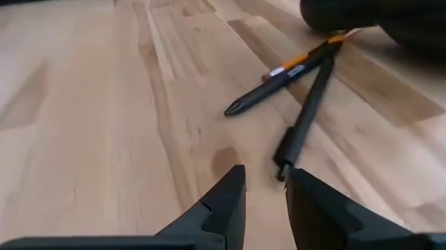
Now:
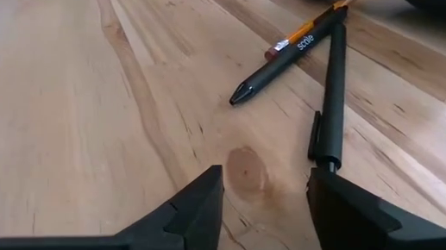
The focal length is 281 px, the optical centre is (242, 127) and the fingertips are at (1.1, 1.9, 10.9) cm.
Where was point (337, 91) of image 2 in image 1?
[309, 112]
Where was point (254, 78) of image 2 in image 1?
[247, 97]
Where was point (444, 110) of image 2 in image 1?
[396, 135]
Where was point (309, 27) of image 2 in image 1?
[304, 57]
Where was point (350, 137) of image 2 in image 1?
[312, 149]
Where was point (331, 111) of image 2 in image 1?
[299, 127]
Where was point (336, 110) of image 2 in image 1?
[303, 127]
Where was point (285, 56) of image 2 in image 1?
[276, 81]
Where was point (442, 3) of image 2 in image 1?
[420, 45]
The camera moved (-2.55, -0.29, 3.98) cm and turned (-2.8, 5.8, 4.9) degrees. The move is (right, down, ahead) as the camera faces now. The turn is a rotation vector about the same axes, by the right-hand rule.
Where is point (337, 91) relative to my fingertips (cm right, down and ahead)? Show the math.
Match in image 1: (309, 112)
Lens distortion: small
Without the rotation = (309, 112) rotated by (2.8, -5.8, -4.9) degrees = (278, 94)
Disparity in x = 278 − 337 = -59 px
Pixels from centre = 278 − 242 = 36 px
Depth = (focal length × move right − pixels from centre × move ahead) / disparity = (281 × (-2.55) − 36 × 3.98) / (-59) = (-716.55 − 143.28) / (-59) = -859.83 / (-59) = 14.6 cm
Right of the camera = (x − centre x) × depth / focal length = (337 − 242) × 14.6 / 281 = 4.9 cm
Down from the camera = (y − centre y) × depth / focal length = (91 − 127) × 14.6 / 281 = -1.9 cm
Offset = (right, down, depth) − fingertips = (4.9, -1.9, 14.6) − (1.1, 1.9, 10.9) = (3.8, -3.8, 3.7) cm
Between the fingers? no
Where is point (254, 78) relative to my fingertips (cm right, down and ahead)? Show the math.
Match in image 1: (247, 97)
Lens distortion: small
Without the rotation = (247, 97) rotated by (2.8, -5.8, -4.9) degrees = (215, 84)
Disparity in x = 215 − 254 = -39 px
Pixels from centre = 215 − 242 = -27 px
Depth = (focal length × move right − pixels from centre × move ahead) / disparity = (281 × (-2.55) − (-27) × 3.98) / (-39) = (-716.55 − (-107.46)) / (-39) = -609.09 / (-39) = 15.6 cm
Right of the camera = (x − centre x) × depth / focal length = (254 − 242) × 15.6 / 281 = 0.7 cm
Down from the camera = (y − centre y) × depth / focal length = (78 − 127) × 15.6 / 281 = -2.7 cm
Offset = (right, down, depth) − fingertips = (0.7, -2.7, 15.6) − (1.1, 1.9, 10.9) = (-0.4, -4.6, 4.7) cm
Between the fingers? no
